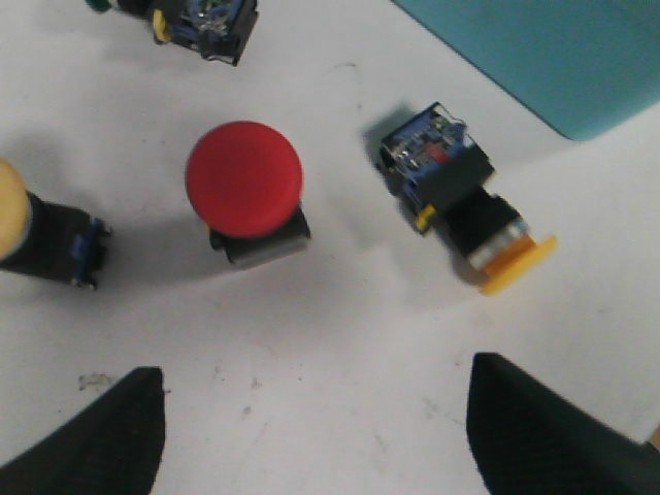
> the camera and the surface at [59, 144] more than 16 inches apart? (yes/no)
No.
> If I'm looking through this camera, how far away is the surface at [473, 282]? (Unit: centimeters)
23.6 centimeters.
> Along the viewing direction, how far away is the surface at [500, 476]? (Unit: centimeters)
9.1 centimeters.
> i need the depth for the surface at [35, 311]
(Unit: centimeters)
22.9 centimeters.
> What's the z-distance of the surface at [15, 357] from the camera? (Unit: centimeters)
22.4 centimeters.
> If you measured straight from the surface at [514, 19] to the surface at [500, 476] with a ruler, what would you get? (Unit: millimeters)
182 millimeters.
